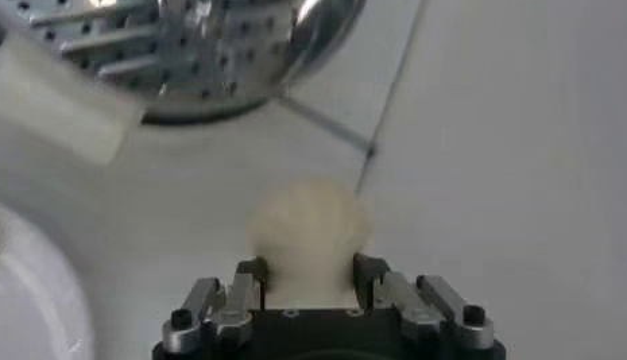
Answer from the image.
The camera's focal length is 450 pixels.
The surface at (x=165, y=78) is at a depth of 33.3 centimeters.
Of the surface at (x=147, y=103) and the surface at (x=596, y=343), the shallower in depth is the surface at (x=147, y=103).
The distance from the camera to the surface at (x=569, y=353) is 72.0 centimeters.
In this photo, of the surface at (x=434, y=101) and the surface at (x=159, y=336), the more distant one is the surface at (x=434, y=101).
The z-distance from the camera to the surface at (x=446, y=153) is 64.5 centimeters.
